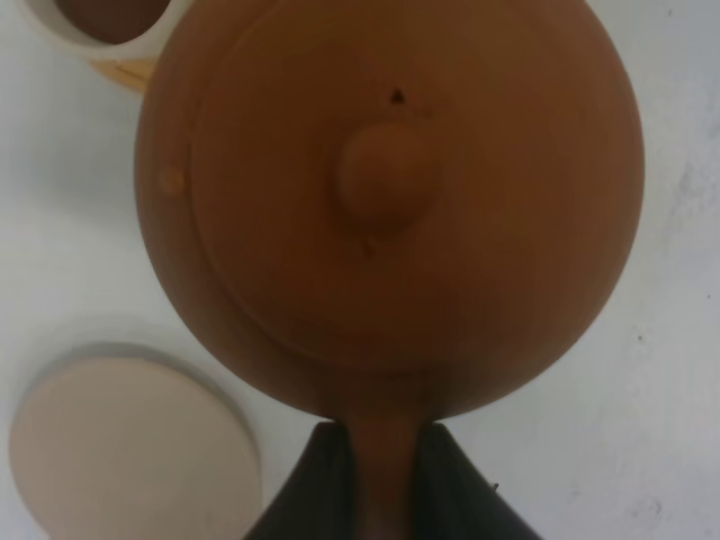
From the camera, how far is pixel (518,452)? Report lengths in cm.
29.0
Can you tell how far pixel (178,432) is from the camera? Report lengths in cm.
27.0
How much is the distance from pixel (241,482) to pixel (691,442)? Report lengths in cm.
17.7
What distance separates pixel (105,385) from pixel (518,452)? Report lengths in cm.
17.0
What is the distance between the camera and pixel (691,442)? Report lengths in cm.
27.1
